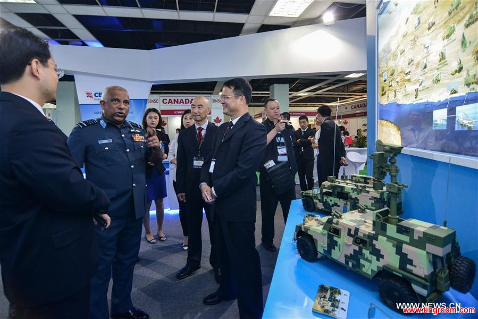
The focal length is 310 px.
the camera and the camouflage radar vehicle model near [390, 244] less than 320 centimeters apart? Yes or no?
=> yes
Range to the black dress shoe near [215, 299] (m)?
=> approximately 2.532 meters
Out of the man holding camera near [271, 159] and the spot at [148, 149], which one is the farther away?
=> the man holding camera near [271, 159]
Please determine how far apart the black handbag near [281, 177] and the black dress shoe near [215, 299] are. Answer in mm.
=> approximately 1267 millimeters
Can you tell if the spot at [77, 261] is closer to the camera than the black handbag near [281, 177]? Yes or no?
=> yes
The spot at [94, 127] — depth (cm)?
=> approximately 219.6 centimeters
